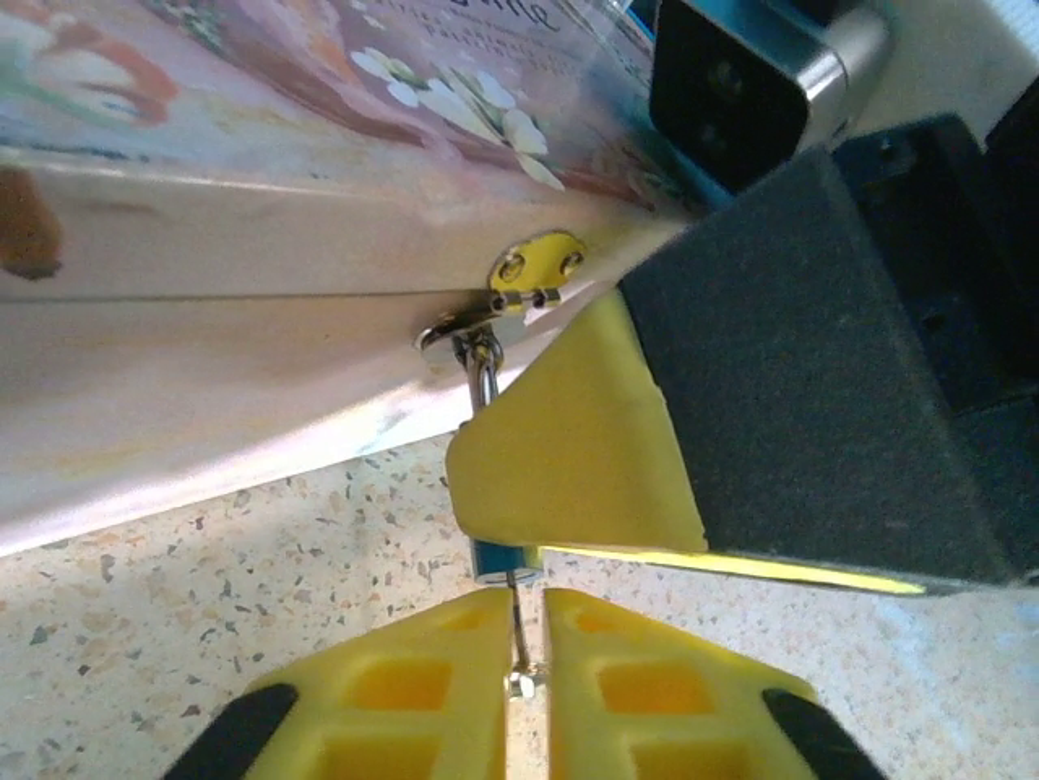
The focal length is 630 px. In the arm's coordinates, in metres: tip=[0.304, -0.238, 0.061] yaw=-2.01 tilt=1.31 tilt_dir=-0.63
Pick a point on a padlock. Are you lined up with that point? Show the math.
Padlock: at (495, 563)
Spot straight below the gripper: (527, 621)
Offset right in the image ≈ -0.003 m
Offset up in the image ≈ 0.009 m
Image right, in the arm's axes = (cos(yaw), sin(yaw)) = (cos(-2.01), sin(-2.01)) = (-0.425, -0.905)
Image up, in the arm's axes = (-sin(yaw), cos(yaw)) = (0.905, -0.425)
Move = offset right × image right + offset up × image up = -0.003 × (-0.425, -0.905) + 0.009 × (0.905, -0.425) = (0.009, -0.001) m
Target = tip + move = (0.304, -0.238) + (0.009, -0.001) = (0.313, -0.239) m
Length of the move = √(0.009² + (-0.001)²) = 0.009 m
Lined up (within 0.02 m)? 0.009 < 0.02, so yes
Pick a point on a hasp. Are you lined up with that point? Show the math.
Hasp: at (536, 270)
Spot straight below the gripper: (527, 621)
Offset right in the image ≈ -0.013 m
Offset up in the image ≈ 0.052 m
Image right, in the arm's axes = (cos(yaw), sin(yaw)) = (cos(-2.01), sin(-2.01)) = (-0.425, -0.905)
Image up, in the arm's axes = (-sin(yaw), cos(yaw)) = (0.905, -0.425)
Move = offset right × image right + offset up × image up = -0.013 × (-0.425, -0.905) + 0.052 × (0.905, -0.425) = (0.053, -0.010) m
Target = tip + move = (0.304, -0.238) + (0.053, -0.010) = (0.357, -0.248) m
Length of the move = √(0.053² + (-0.010)²) = 0.054 m
Lined up (within 0.02 m)? 0.054 ≥ 0.02, so no
